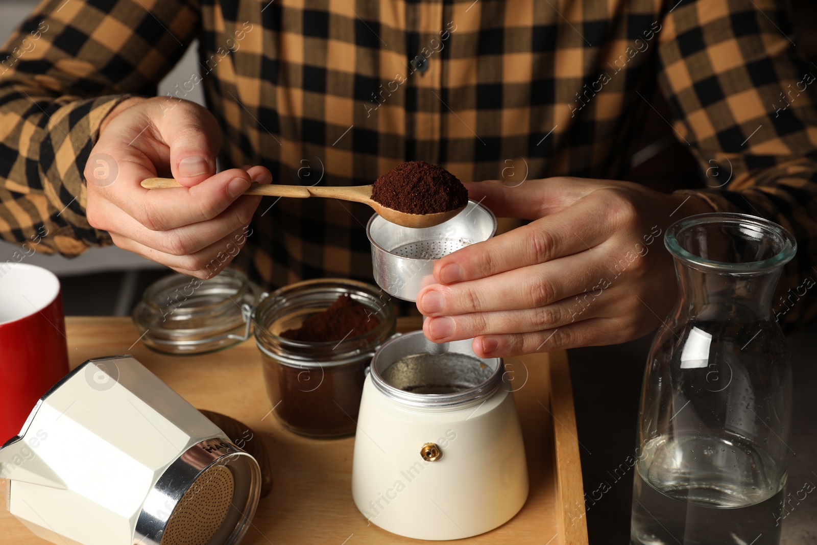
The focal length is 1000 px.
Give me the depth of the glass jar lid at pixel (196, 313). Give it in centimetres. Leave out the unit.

60.7

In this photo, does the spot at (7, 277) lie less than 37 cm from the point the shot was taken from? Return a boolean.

False

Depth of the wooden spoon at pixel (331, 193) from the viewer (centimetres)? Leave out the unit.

50.6

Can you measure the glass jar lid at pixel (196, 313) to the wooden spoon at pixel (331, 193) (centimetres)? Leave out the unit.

15.0

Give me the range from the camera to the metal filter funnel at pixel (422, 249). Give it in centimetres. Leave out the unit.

53.6

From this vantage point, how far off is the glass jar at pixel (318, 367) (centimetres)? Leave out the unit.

52.2

